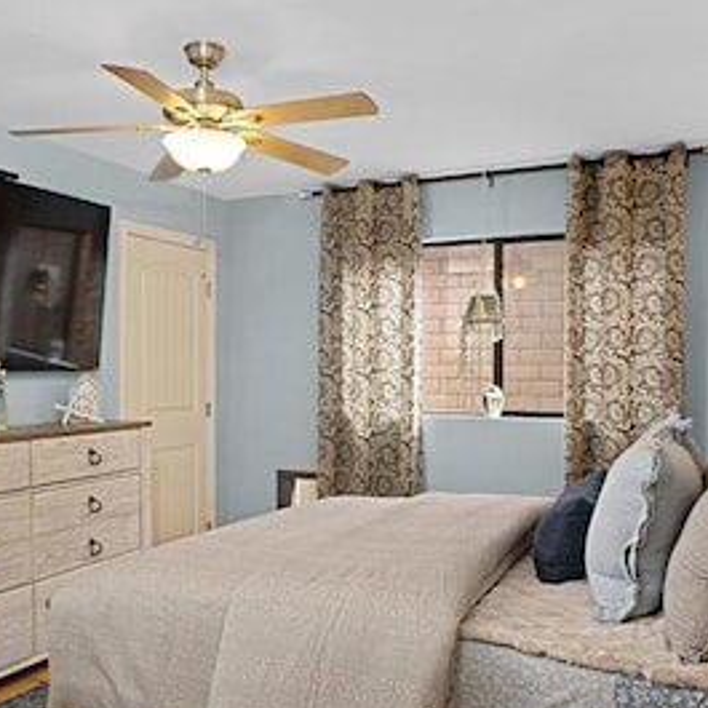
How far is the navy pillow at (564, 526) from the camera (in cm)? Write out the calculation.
Edge pixels: (590, 471), (567, 582)
Actual size ≈ 32.7 cm
Size in pixels = √((590 - 567)² + (582 - 471)²) = 113 px
Focal length ≈ 800 px
Distance = focal length · actual size / size in pixels = 800 · 32.7 / 113 = 231.5 cm
